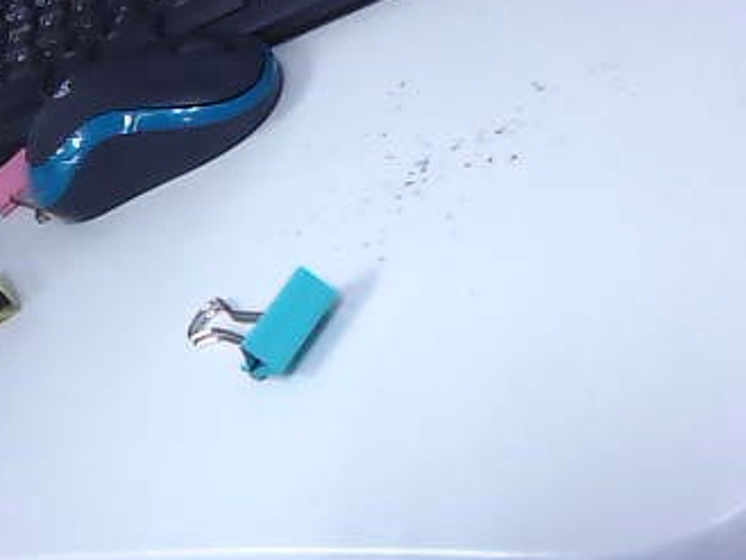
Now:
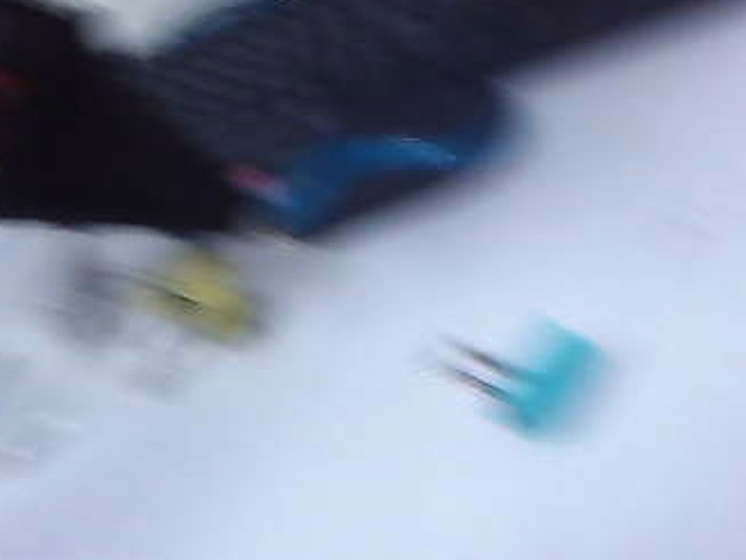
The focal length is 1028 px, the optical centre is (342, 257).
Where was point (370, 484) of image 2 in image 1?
[124, 450]
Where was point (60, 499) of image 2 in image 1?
out of view
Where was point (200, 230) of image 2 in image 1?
moved
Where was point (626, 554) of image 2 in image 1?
[363, 482]
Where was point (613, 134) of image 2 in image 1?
[355, 80]
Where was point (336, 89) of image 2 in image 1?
[86, 57]
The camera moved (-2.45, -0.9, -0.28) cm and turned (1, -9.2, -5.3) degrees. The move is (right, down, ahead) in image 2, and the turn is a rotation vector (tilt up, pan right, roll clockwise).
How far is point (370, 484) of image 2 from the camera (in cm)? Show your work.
Match in image 1: (124, 450)
Lens distortion: small
With the camera's turn undone = (124, 450) rotated by (-1, 9.2, 5.3) degrees = (274, 451)
Shift in x = 274 − 370 = -96 px
Pixels from centre = 274 − 342 = -68 px
Depth = (focal length × move right − pixels from centre × move ahead) / shift = (1028 × (-2.45) − (-68) × (-0.28)) / (-96) = (-2518.6 − 19.04) / (-96) = -2537.64 / (-96) = 26.4 cm
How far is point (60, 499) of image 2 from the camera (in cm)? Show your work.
Match in image 1: out of view, so can't triangulate
Depth by eye ≈ 34.4 cm
